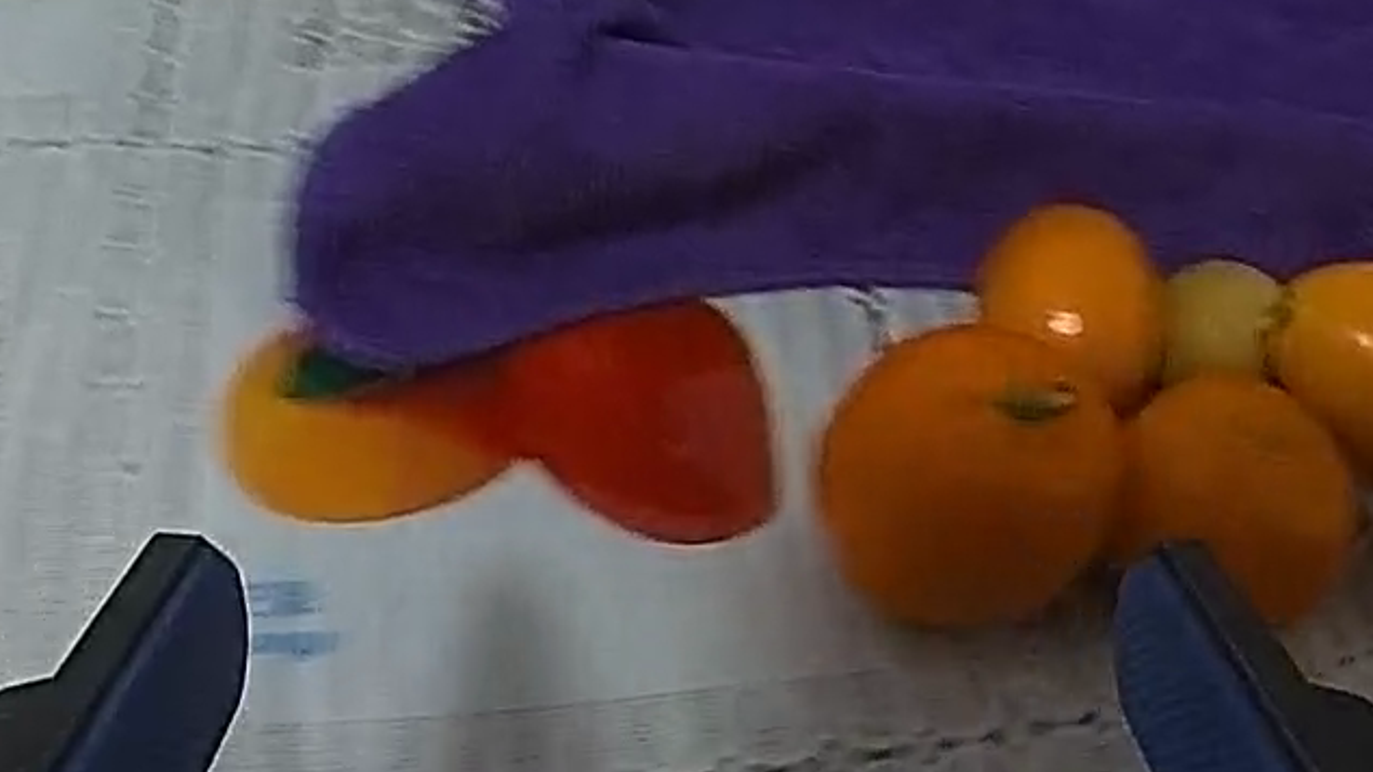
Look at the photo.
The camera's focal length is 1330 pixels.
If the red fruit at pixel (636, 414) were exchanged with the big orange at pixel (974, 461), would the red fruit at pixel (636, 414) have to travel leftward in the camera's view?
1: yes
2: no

2

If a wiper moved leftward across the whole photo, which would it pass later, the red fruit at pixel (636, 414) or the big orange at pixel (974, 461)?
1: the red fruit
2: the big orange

1

